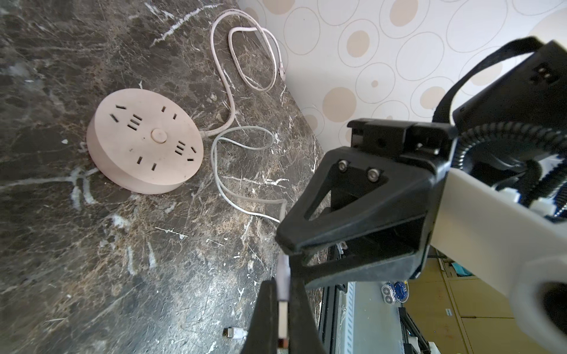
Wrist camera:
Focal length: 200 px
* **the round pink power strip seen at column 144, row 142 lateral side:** left
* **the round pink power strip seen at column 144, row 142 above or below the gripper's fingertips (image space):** above
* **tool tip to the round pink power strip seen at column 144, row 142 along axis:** 4.8 inches
